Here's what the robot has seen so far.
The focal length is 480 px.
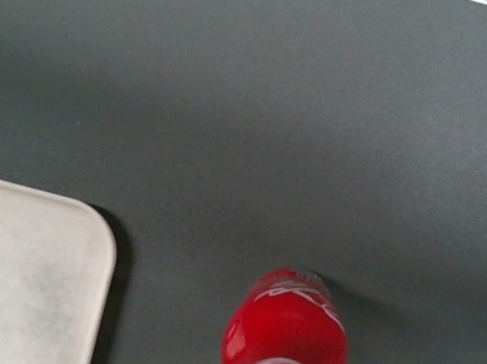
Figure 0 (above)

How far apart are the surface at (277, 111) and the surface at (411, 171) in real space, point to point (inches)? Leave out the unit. 3.6
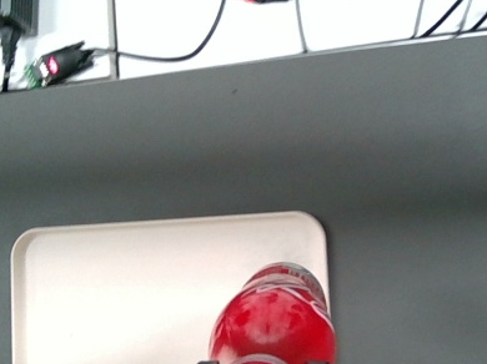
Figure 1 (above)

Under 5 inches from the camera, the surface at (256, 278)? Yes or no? No.
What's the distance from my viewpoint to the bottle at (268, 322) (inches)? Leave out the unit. 6.5
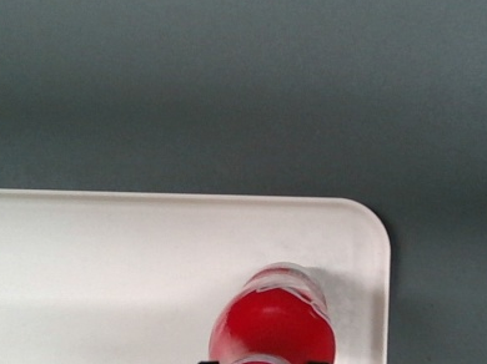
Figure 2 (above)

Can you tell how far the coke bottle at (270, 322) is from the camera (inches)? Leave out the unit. 6.4
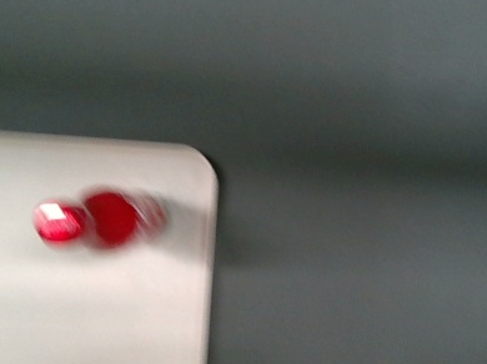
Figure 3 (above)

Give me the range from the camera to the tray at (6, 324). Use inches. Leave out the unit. 19.0
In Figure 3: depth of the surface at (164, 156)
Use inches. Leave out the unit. 19.0
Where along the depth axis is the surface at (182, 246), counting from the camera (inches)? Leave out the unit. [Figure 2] 13.1
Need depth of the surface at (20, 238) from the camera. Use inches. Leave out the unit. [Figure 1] 23.3
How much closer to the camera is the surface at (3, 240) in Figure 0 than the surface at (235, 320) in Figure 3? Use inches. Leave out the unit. 6.2
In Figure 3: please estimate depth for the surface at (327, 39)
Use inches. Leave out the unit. 19.0
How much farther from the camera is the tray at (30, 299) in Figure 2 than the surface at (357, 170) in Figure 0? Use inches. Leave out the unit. 2.0
